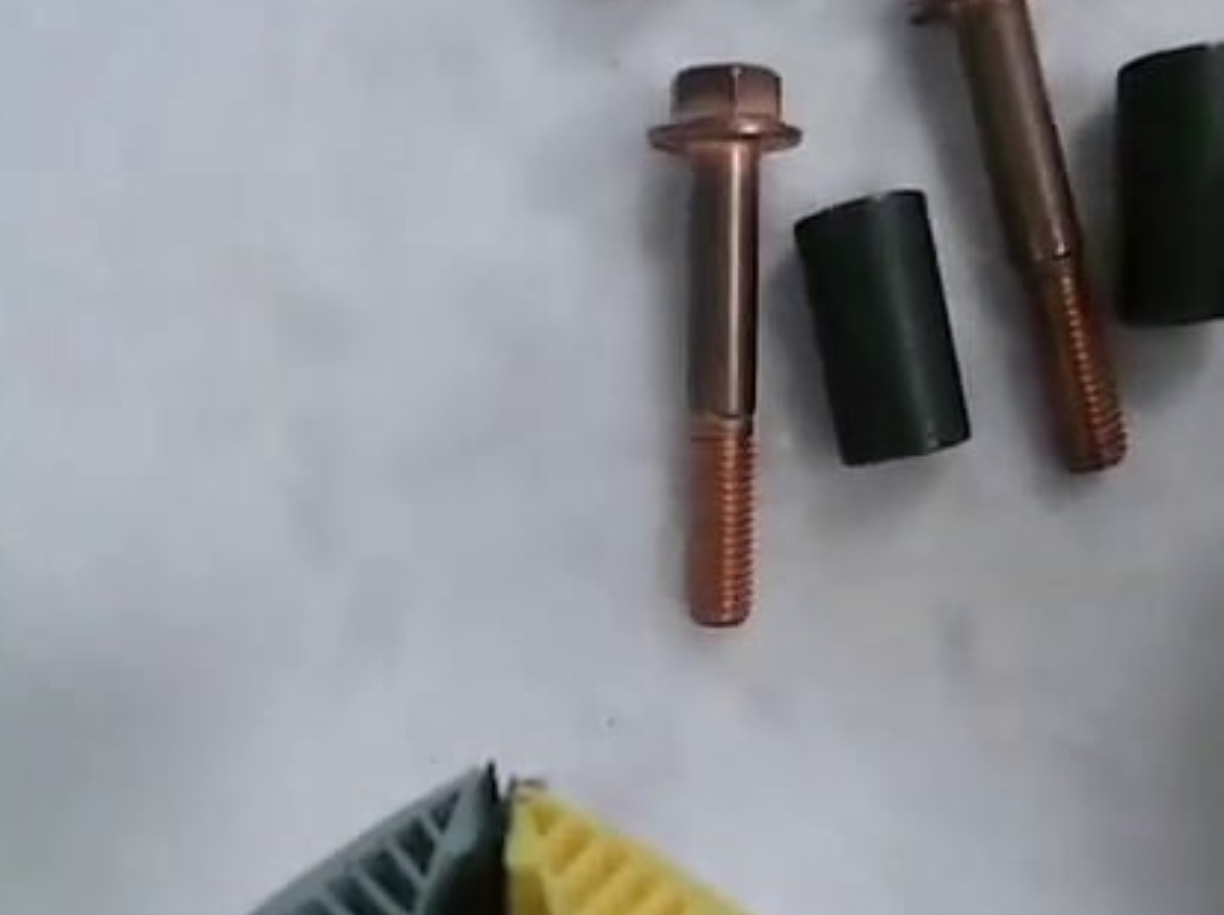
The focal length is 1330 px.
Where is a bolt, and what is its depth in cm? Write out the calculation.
Pixel: (721, 333)
Edges: (719, 67), (755, 530)
Size in pixels = √((755 − 719)² + (530 − 67)²) = 464 px
Actual size ≈ 6.4 cm
Distance from the camera = focal length × actual size ÷ size in pixels = 1330 × 6.4 ÷ 464 = 18.3 cm
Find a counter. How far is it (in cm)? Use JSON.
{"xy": [37, 333], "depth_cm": 20.2}
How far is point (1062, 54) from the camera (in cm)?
18.8
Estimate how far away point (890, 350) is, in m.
0.18
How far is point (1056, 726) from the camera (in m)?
0.20
